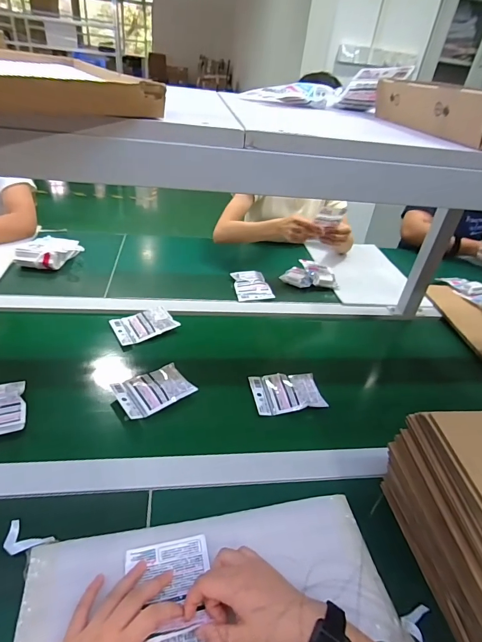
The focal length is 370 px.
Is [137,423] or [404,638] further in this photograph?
[137,423]

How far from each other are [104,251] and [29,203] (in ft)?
0.85

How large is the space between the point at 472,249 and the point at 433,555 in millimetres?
1113

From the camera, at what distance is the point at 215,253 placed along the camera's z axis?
134.0 cm

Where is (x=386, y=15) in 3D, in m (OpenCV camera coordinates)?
(0.800, -1.687, 2.043)

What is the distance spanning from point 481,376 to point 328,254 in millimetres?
577

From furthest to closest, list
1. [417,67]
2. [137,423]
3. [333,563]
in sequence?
[417,67] > [137,423] > [333,563]

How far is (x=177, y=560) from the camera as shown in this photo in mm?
449

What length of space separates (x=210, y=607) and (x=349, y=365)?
2.436 feet

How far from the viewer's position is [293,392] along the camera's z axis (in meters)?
0.70

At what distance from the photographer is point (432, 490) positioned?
44.9 centimetres

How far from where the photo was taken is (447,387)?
833 millimetres

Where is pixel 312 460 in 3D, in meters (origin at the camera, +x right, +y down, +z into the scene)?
(0.122, 0.240, 0.636)

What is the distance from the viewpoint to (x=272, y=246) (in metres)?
1.28

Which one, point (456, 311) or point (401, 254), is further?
point (401, 254)

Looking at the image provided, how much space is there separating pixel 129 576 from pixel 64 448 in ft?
0.80

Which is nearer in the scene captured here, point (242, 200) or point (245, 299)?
point (245, 299)

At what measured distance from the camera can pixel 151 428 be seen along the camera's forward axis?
2.053 ft

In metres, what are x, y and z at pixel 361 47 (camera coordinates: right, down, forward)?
(0.681, -1.545, 2.087)

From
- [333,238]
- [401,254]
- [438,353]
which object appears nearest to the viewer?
[438,353]

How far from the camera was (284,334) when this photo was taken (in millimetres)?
1127

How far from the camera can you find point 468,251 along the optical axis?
1.28 metres

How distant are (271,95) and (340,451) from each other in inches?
22.56
